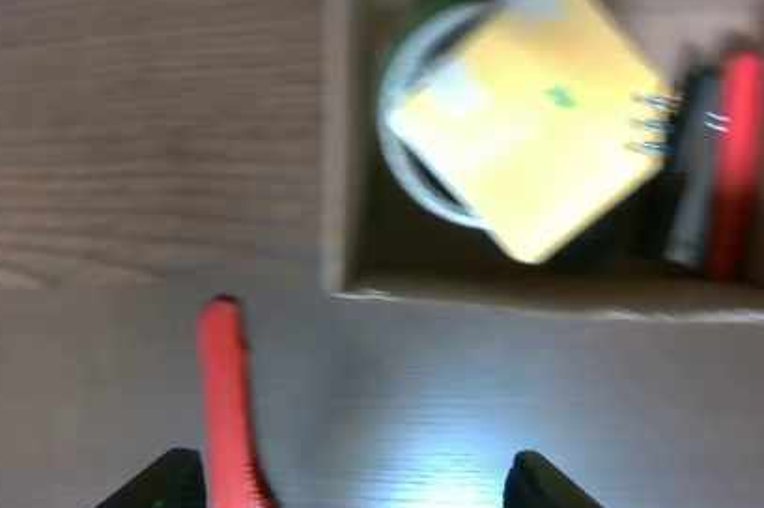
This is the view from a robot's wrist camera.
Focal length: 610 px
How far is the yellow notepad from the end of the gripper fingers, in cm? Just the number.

15.7

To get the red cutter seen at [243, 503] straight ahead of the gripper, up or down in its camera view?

down

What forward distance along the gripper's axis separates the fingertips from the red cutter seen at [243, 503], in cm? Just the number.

18.5

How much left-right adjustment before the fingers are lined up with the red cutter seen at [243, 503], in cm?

left 6.2

